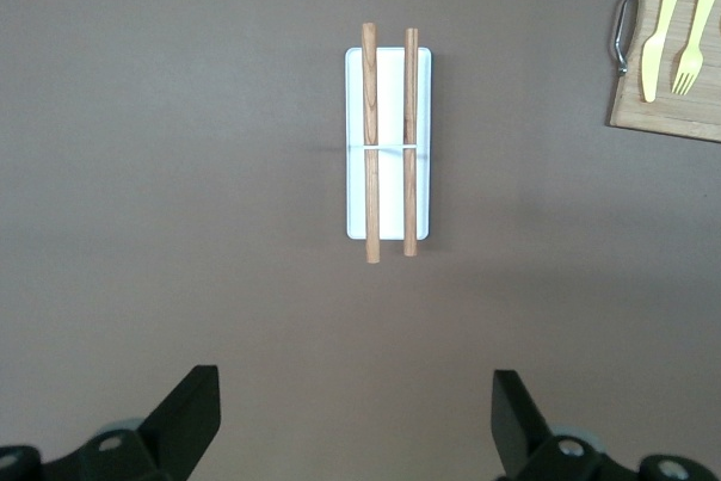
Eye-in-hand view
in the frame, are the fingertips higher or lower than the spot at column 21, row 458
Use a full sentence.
In the frame, the fingertips appear higher than the spot at column 21, row 458.
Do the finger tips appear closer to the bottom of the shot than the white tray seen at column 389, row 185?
Yes.
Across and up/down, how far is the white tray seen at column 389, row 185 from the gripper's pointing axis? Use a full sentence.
The alignment correction needed for the white tray seen at column 389, row 185 in the gripper's frame is 15 millimeters to the right and 70 millimeters up.
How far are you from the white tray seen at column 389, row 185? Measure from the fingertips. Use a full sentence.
Right now, the white tray seen at column 389, row 185 is 446 millimeters from the gripper tips.
